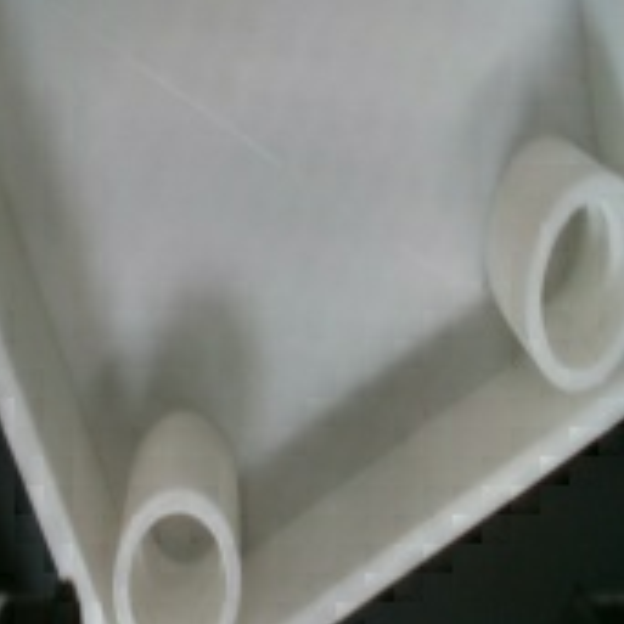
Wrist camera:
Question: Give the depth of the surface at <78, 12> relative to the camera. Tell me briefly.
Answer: Measured from the camera, the surface at <78, 12> is 13.9 cm away.

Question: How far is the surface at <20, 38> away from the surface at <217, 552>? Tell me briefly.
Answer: The surface at <217, 552> lies at a distance from the surface at <20, 38> of about 9.3 cm.

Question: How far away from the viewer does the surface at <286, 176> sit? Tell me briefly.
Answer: The surface at <286, 176> is at a depth of 15.5 cm.

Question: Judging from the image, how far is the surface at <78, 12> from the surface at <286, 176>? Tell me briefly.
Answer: The estimated distance from the surface at <286, 176> to the surface at <78, 12> is 5.6 cm.

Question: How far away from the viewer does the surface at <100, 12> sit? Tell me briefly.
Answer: The depth of the surface at <100, 12> is 14.0 cm.

